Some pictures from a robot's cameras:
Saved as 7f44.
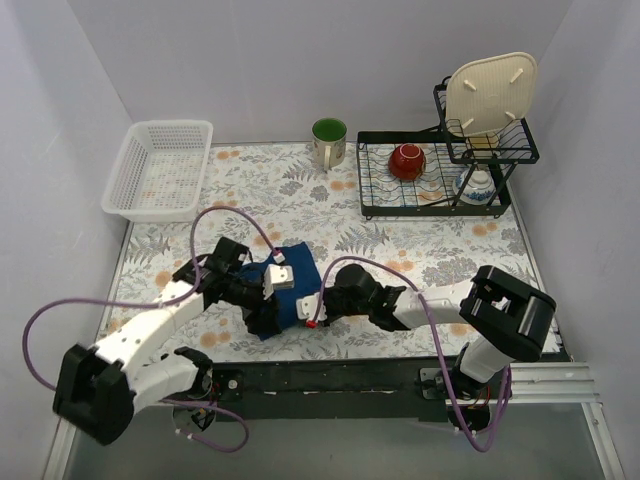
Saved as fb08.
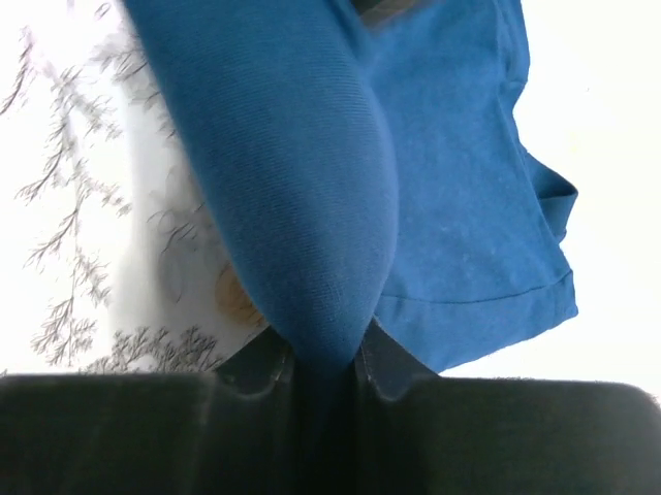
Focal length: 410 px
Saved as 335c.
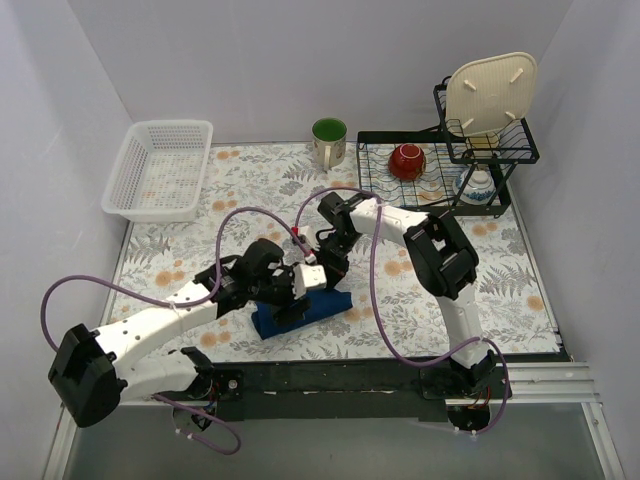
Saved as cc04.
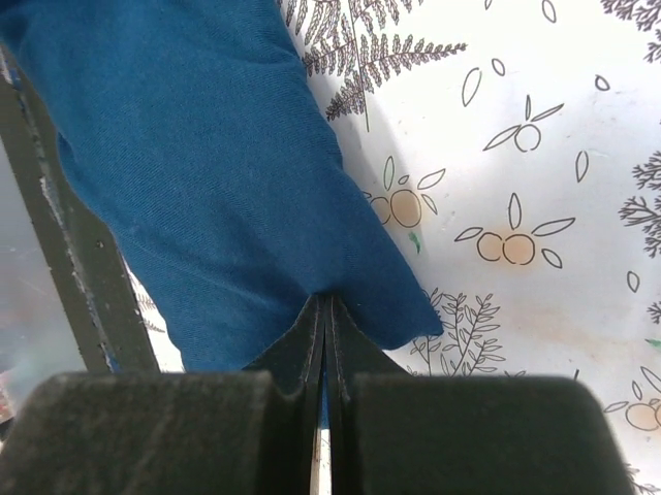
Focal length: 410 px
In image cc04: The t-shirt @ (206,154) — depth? ~12.2 cm
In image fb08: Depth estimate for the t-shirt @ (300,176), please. ~8.4 cm
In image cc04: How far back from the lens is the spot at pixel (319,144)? ~11.8 cm
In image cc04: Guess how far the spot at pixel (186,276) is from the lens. ~14.0 cm
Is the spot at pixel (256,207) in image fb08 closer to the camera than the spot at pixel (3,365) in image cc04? yes
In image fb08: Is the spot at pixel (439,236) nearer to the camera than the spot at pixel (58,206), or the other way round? the spot at pixel (58,206)
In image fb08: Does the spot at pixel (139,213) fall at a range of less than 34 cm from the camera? yes
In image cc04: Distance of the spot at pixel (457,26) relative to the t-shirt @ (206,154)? ~7.9 cm
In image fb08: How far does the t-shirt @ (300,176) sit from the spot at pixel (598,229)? ~30.0 cm
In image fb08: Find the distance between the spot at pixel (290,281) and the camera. ~8.6 cm
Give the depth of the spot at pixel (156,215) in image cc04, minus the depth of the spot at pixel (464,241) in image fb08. -7.9 cm
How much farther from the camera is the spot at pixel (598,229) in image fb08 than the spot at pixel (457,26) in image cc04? 19.3 cm
